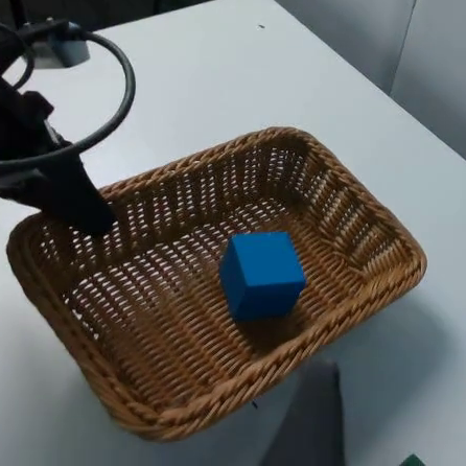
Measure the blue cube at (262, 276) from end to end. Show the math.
Actual span ≈ 7.2 cm
Opposite edges: (256, 233), (268, 317)
Span in the image = √((268 - 256)² + (317 - 233)²) = 85 px
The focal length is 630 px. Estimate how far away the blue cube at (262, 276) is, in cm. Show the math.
Depth = focal length × actual span / span in the image = 630 × 7.2 / 85 = 53.4 cm
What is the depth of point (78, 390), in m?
0.50
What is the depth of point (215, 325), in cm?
53.4
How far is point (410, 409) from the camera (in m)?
0.52
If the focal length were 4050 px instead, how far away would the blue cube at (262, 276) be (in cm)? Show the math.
Depth = focal length × actual span / span in the image = 4050 × 7.2 / 85 = 343.1 cm
